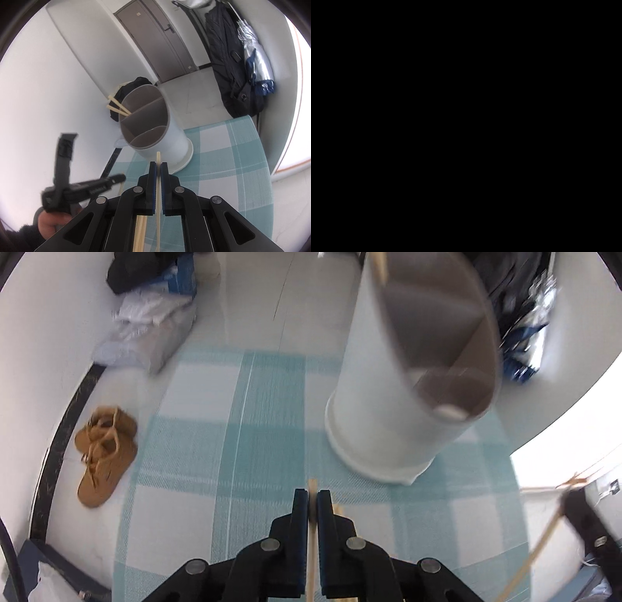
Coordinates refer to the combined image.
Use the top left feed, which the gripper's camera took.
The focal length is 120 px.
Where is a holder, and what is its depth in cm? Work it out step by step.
Pixel: (171, 135)
Edge pixels: (129, 145), (174, 119)
Apparent size = √((174 - 129)² + (145 - 119)²) = 52 px
Real size ≈ 9.7 cm
Distance from the camera = focal length × real size / apparent size = 120 × 9.7 / 52 = 22.4 cm
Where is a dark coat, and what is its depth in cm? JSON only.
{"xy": [223, 58], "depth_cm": 26.0}
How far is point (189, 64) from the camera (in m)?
2.005
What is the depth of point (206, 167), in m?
0.227
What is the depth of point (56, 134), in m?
0.712
